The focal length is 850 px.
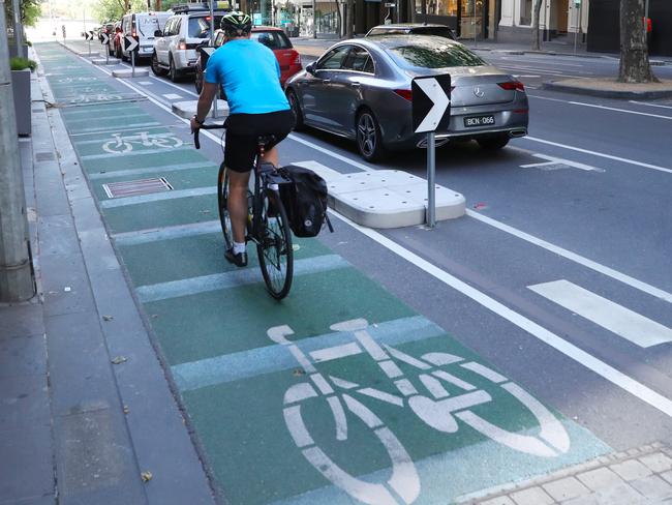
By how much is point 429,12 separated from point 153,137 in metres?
47.1

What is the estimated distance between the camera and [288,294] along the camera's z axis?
6172 millimetres

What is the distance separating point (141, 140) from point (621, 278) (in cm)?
944

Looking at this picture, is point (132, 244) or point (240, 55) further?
point (132, 244)

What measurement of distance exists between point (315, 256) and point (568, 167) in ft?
15.7

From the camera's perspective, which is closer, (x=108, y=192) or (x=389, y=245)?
(x=389, y=245)

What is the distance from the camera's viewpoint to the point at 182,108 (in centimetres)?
1698

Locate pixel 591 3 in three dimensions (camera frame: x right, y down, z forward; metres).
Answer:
(11.65, -11.32, 38.53)

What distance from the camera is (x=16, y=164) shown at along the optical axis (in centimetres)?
574

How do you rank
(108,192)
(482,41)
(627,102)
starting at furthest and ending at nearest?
(482,41) → (627,102) → (108,192)

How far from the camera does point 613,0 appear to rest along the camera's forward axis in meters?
37.1

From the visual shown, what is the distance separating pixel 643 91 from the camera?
59.9 feet

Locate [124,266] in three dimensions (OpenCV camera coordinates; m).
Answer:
(-1.74, 0.12, 6.98)

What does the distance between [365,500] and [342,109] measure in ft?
29.2

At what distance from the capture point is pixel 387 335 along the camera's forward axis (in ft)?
17.5

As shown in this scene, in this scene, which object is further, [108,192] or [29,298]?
[108,192]

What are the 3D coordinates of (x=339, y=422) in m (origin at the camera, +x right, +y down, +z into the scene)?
(0.02, 0.85, 4.25)

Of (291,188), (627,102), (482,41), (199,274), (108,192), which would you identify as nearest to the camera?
(291,188)

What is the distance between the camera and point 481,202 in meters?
9.06

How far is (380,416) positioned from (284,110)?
250 cm

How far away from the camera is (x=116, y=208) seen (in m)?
9.09

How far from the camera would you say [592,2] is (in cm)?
3847

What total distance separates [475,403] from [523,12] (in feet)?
155
